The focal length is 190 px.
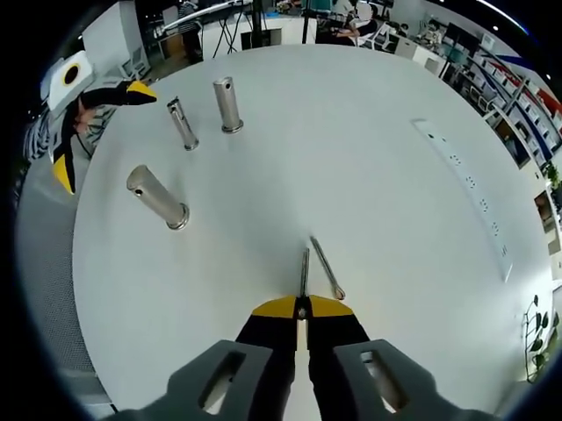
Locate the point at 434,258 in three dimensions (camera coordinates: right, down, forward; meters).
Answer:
(0.136, 0.042, 0.138)

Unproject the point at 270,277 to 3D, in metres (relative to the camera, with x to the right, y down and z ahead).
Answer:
(-0.016, 0.046, 0.130)

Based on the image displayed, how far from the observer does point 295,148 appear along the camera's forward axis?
0.182 metres

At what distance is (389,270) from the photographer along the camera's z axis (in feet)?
0.438

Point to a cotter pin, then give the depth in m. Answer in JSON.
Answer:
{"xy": [305, 270], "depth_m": 0.133}

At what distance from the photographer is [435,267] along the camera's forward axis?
0.438 feet

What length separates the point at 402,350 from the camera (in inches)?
4.07

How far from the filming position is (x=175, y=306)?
0.114 meters

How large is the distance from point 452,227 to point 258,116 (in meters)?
0.266

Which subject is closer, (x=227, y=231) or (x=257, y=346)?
(x=257, y=346)

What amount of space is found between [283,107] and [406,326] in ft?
0.907

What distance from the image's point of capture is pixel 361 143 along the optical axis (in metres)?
0.191

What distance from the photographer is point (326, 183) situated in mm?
165

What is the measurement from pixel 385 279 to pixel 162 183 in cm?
23.1

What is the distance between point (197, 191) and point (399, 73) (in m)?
0.574

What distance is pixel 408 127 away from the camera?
0.218 m

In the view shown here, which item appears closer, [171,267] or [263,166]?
[171,267]

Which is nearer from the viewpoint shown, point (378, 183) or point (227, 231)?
point (227, 231)
